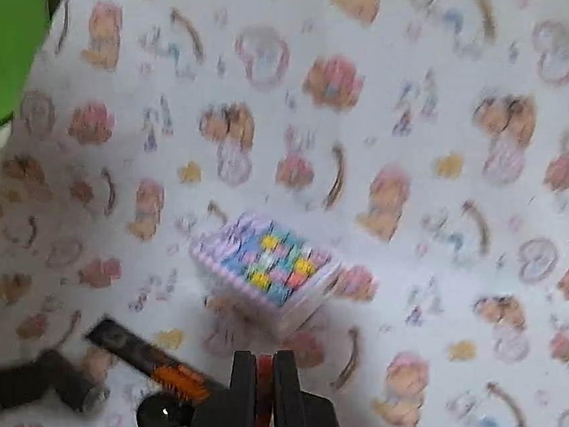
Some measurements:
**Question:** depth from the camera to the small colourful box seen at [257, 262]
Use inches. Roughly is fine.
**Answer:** Close to 9 inches.

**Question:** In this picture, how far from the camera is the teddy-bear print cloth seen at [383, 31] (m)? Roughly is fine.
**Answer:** Around 0.19 metres.

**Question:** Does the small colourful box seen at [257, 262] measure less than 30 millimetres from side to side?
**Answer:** No

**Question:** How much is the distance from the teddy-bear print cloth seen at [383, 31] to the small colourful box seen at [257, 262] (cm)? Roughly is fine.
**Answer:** approx 14 centimetres

